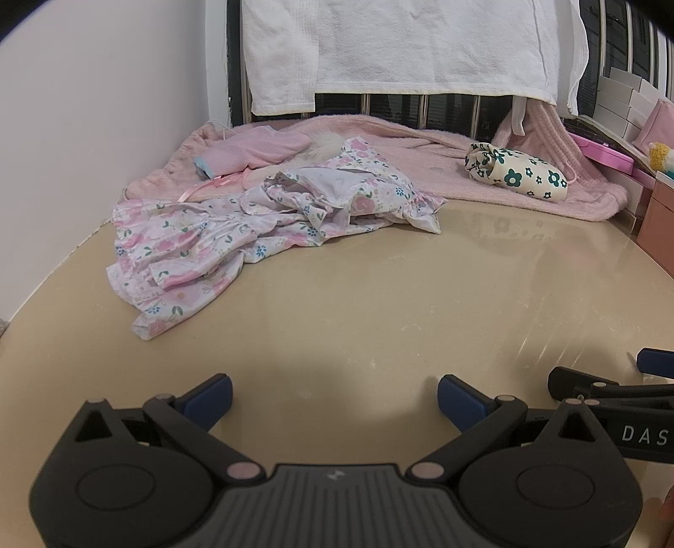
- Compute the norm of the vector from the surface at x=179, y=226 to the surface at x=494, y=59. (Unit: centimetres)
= 65
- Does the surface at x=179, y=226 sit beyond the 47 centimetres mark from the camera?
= No
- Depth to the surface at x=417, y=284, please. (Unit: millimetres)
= 235
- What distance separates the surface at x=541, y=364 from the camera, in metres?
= 0.17
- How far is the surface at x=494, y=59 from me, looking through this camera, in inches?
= 17
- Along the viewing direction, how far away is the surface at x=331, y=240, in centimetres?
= 29
